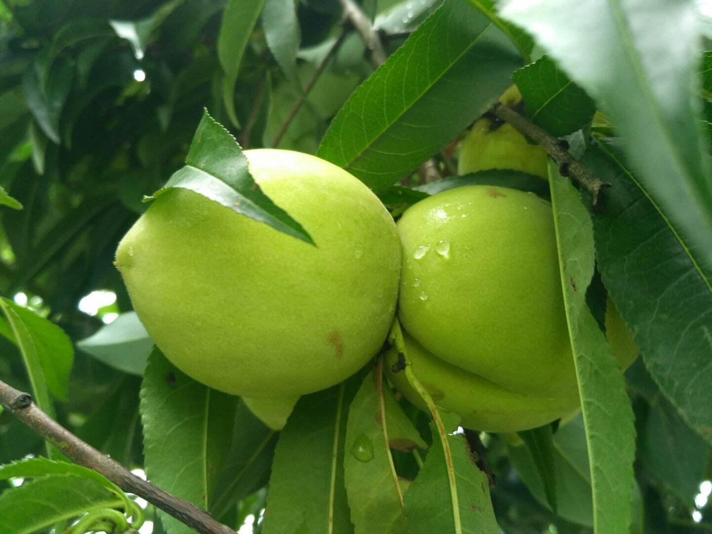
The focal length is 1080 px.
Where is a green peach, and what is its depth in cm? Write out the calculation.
Pixel: (268, 280)
Opposite edges: (131, 295), (398, 267)
Size in pixels = sqrt((398 - 131)^2 + (295 - 267)^2) = 268 px
Actual size: about 6.0 cm
Depth = focal length * actual size / size in pixels = 1080 * 6.0 / 268 = 24.2 cm
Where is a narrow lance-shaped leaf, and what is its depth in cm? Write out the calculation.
Pixel: (229, 179)
Opposite edges: (190, 145), (313, 243)
Size in pixels = sqrt((313 - 190)^2 + (243 - 145)^2) = 157 px
Actual size: about 3.3 cm
Depth = focal length * actual size / size in pixels = 1080 * 3.3 / 157 = 22.7 cm
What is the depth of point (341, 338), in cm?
24.7
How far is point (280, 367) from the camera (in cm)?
24.3
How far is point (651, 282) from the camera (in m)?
0.240
